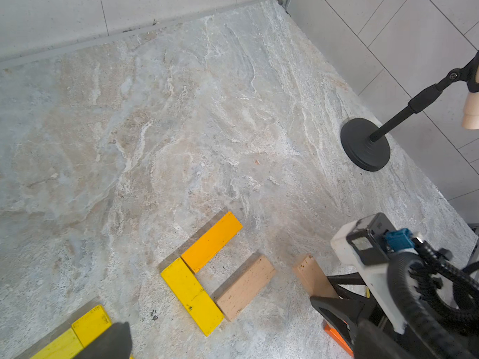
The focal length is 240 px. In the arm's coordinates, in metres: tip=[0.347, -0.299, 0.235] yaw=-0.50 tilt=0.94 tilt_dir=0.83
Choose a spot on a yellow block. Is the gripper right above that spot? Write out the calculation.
Yellow block: pixel (192, 295)
Where the gripper would land: (186, 318)
Offset right in the image ≈ 0.004 m
Offset up in the image ≈ 0.024 m
Image right, in the arm's axes = (cos(yaw), sin(yaw)) = (cos(-0.50), sin(-0.50)) = (0.878, -0.479)
Image up, in the arm's axes = (-sin(yaw), cos(yaw)) = (0.479, 0.878)
Move = offset right × image right + offset up × image up = 0.004 × (0.878, -0.479) + 0.024 × (0.479, 0.878) = (0.015, 0.019) m
New position = tip + move = (0.347, -0.299) + (0.015, 0.019) = (0.362, -0.280) m
Length of the move = √(0.015² + 0.019²) = 0.024 m
Lined up (within 0.02 m)? 0.024 ≥ 0.02, so no
